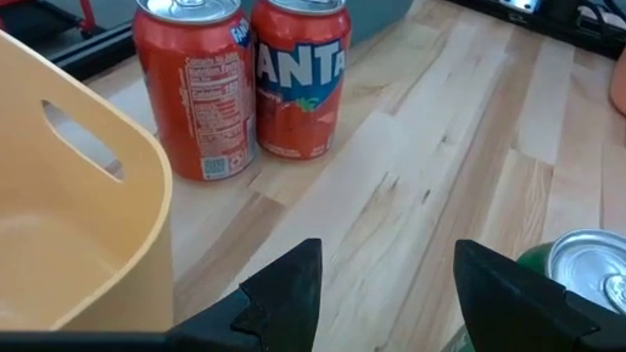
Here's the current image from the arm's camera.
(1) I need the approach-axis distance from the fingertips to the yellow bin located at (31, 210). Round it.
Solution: About 13 cm
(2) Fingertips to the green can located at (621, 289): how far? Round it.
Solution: About 8 cm
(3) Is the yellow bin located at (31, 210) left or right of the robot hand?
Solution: Left
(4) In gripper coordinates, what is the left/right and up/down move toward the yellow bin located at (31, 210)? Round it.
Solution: Left by 21 cm, down by 4 cm
